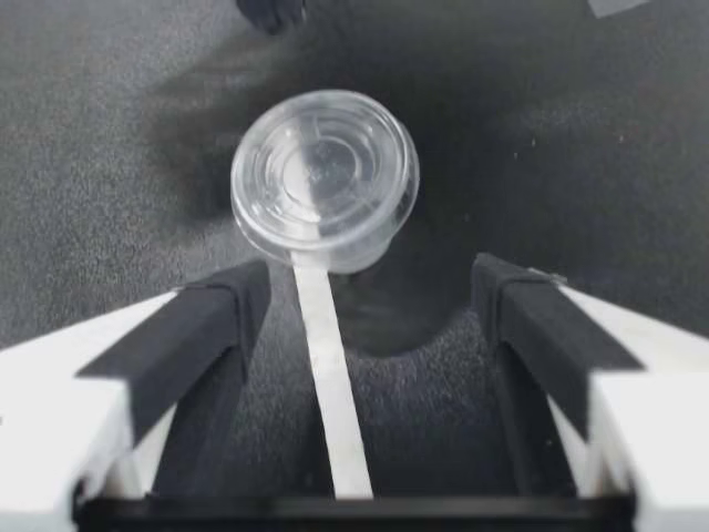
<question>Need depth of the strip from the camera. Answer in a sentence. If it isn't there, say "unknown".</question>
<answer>The scene depth at the strip is 17.6 centimetres.</answer>
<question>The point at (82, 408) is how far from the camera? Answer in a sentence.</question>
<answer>The range from the camera to the point at (82, 408) is 6.3 centimetres.</answer>
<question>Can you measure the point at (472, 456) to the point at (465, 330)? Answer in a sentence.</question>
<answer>The distance separating the point at (472, 456) and the point at (465, 330) is roughly 3.1 centimetres.</answer>
